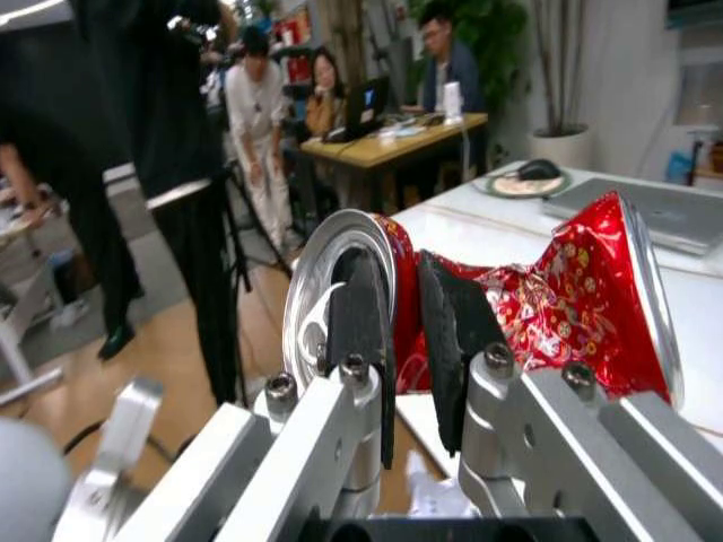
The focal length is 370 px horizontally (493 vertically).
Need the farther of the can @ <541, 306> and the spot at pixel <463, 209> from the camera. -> The spot at pixel <463, 209>
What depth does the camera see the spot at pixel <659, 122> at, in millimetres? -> Around 2215 millimetres
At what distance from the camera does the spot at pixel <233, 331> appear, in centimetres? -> Around 147 centimetres
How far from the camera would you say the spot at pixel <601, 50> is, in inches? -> Around 95 inches
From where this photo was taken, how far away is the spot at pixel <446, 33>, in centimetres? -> Around 225 centimetres
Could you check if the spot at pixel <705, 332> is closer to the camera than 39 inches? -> Yes
